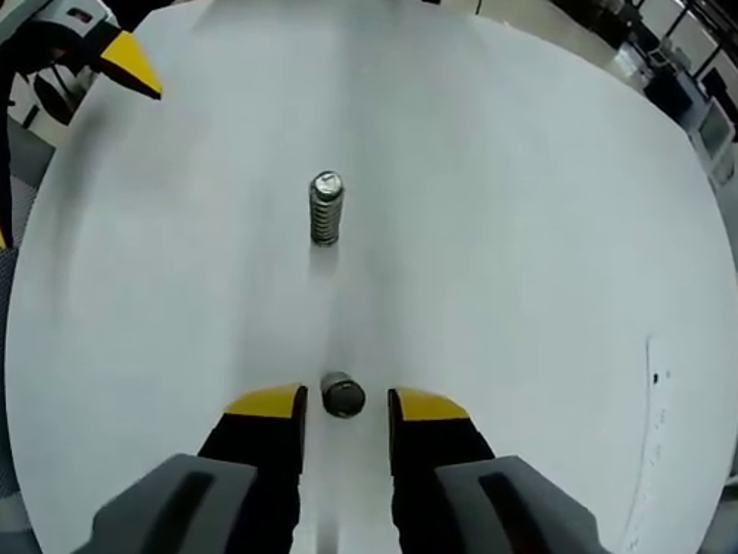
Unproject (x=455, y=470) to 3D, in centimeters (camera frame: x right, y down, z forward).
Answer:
(2.3, 5.0, 6.7)

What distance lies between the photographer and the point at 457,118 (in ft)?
0.745

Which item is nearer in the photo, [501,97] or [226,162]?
[226,162]

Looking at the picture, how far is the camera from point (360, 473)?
0.482 feet

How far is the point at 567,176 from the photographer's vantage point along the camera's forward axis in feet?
0.770

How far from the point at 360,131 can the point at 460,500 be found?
21.7cm

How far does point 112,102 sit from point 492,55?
16.11 inches

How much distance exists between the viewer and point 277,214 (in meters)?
0.179

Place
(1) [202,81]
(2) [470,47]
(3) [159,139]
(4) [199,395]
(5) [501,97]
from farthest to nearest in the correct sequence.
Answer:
(2) [470,47] → (5) [501,97] → (1) [202,81] → (3) [159,139] → (4) [199,395]

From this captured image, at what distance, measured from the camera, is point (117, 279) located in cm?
14.9

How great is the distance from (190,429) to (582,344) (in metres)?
0.264

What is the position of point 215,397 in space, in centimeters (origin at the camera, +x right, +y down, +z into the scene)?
(-8.1, 6.7, 14.5)

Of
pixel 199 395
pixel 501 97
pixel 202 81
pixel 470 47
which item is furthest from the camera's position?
pixel 470 47

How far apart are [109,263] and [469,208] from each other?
0.245m

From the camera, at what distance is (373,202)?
0.628ft

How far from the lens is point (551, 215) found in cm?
21.6

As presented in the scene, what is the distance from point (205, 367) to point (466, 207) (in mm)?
191

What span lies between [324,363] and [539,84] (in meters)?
0.368

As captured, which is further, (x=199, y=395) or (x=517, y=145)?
(x=517, y=145)

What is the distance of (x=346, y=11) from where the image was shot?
0.258 m

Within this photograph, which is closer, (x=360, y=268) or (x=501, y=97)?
(x=360, y=268)

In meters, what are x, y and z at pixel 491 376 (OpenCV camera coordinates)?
(0.075, 0.061, 0.174)

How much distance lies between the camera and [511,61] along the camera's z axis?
0.912 feet
